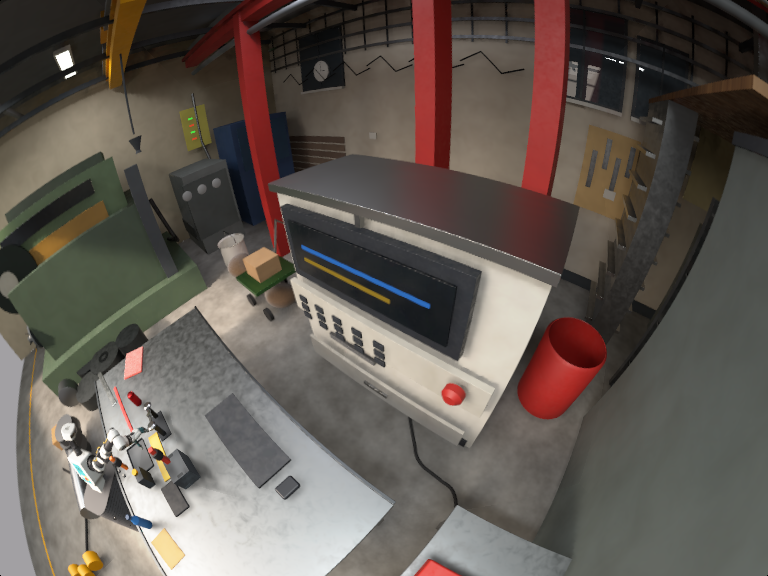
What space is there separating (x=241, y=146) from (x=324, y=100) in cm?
188.3

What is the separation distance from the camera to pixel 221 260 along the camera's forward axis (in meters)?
4.63

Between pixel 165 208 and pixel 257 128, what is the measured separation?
132.01 inches

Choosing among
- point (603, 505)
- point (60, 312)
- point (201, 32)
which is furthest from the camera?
point (201, 32)

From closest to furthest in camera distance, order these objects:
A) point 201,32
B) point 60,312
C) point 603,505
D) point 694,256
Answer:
1. point 603,505
2. point 694,256
3. point 60,312
4. point 201,32

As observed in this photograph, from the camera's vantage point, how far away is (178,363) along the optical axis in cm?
184.8

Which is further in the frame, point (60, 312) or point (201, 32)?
point (201, 32)

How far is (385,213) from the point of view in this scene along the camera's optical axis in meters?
1.32

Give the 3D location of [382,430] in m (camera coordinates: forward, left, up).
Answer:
(2.312, 0.013, -1.243)

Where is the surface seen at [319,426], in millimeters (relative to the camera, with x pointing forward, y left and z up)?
(2346, 579, -1243)

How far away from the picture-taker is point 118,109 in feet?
9.91

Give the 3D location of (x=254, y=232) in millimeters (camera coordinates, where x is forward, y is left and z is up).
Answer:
(5383, 2626, 1125)

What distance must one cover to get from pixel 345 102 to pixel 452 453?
18.502 ft

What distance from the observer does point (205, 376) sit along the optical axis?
1.77 meters

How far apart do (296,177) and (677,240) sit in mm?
4456

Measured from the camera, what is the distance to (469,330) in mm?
1435

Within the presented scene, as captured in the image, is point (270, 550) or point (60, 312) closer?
point (270, 550)

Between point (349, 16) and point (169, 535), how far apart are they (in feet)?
21.83

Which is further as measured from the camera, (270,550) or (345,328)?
(345,328)

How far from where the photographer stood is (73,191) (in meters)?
1.98

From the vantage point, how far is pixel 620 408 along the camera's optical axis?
4.731 ft

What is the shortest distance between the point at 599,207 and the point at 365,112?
4087 mm

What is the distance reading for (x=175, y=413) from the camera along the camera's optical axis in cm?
150.6
